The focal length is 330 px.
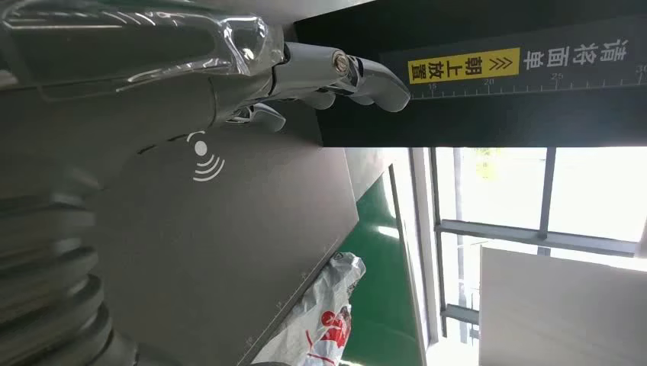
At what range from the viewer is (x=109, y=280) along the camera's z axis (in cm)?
19.5

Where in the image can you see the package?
(320, 321)
